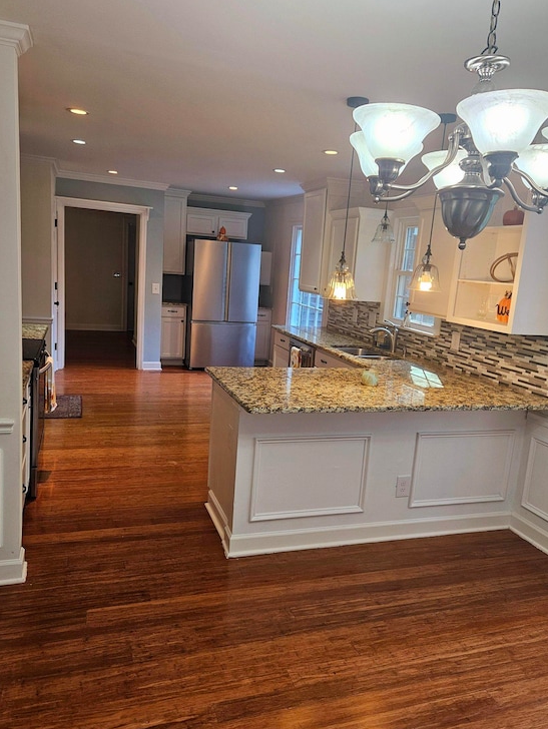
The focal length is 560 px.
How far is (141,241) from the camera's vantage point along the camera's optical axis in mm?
7140

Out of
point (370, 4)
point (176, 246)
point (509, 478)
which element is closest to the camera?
point (370, 4)

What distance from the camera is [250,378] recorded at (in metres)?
3.18

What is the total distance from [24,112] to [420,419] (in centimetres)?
321

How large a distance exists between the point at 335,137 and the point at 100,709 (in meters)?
3.32

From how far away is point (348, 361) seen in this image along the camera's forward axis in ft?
14.7

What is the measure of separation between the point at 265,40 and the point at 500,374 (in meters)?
2.51

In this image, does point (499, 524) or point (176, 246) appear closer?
point (499, 524)

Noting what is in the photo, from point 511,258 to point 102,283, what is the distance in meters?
8.58

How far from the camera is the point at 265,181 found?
6096mm

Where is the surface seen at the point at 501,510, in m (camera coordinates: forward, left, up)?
(3.50, -1.44, -0.92)

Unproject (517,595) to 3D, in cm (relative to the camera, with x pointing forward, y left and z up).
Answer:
(277, -122, -116)

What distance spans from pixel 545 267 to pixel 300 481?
1804 mm

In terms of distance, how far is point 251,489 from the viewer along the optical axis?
9.57 ft

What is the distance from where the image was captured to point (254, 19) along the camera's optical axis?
200 centimetres

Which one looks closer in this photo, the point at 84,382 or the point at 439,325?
the point at 439,325

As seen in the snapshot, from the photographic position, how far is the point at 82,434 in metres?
4.63

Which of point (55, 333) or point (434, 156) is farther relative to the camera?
point (55, 333)

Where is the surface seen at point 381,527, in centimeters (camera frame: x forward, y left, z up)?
(323, -63, -95)

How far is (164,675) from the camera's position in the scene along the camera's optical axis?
206 cm

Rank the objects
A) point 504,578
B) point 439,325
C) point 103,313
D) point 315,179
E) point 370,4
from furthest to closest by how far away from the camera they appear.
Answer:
point 103,313 → point 315,179 → point 439,325 → point 504,578 → point 370,4

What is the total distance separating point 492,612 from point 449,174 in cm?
200

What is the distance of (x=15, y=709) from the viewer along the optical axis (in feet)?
6.10
